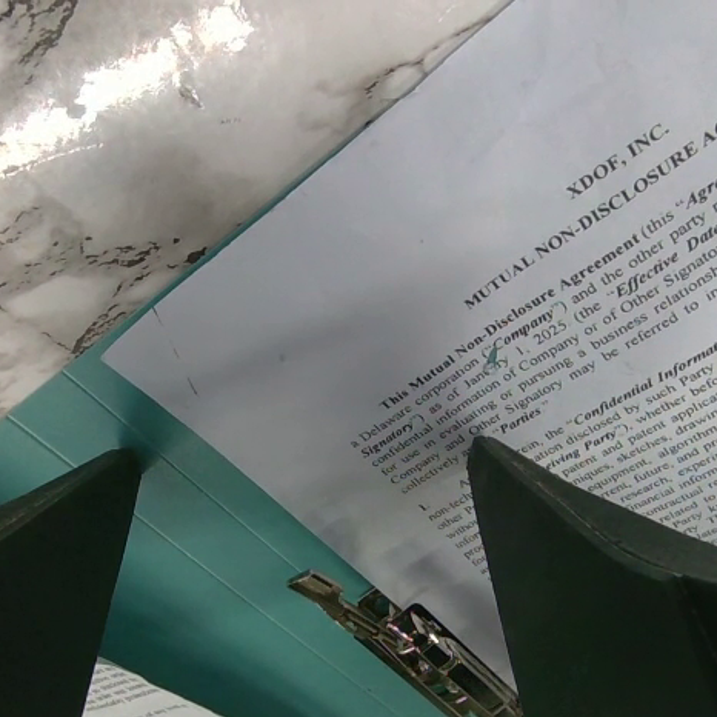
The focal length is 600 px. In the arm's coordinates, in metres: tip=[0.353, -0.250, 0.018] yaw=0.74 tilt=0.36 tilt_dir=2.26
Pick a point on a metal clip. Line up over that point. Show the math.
Metal clip: pixel (406, 639)
Spot straight below the gripper: (298, 449)
Gap right in the picture ≈ 0.032 m
Gap up in the picture ≈ -0.075 m
Picture right, in the arm's axes = (cos(yaw), sin(yaw)) = (cos(0.74), sin(0.74)) = (0.738, 0.674)
Picture up, in the arm's axes = (-sin(yaw), cos(yaw)) = (-0.674, 0.738)
Move = gap right × picture right + gap up × picture up = 0.032 × (0.738, 0.674) + (-0.075) × (-0.674, 0.738) = (0.074, -0.034) m
New position = tip + move = (0.353, -0.250) + (0.074, -0.034) = (0.427, -0.284) m
Length of the move = √(0.074² + (-0.034)²) = 0.081 m
Lined up already (within 0.02 m)? 0.081 ≥ 0.02, so no
